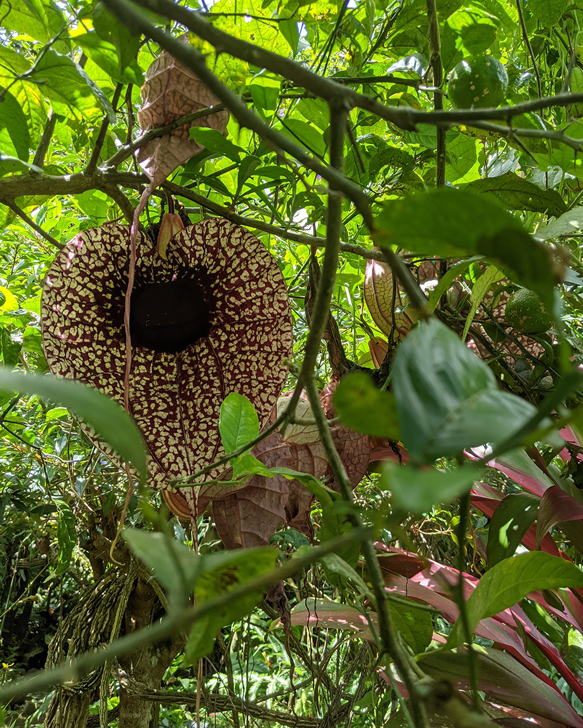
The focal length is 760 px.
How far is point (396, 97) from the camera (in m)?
0.771
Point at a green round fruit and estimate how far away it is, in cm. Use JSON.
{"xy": [477, 82], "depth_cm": 60.0}
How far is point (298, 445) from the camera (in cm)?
81.3
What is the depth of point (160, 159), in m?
0.641
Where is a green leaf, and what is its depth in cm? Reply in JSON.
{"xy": [468, 235], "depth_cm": 35.1}
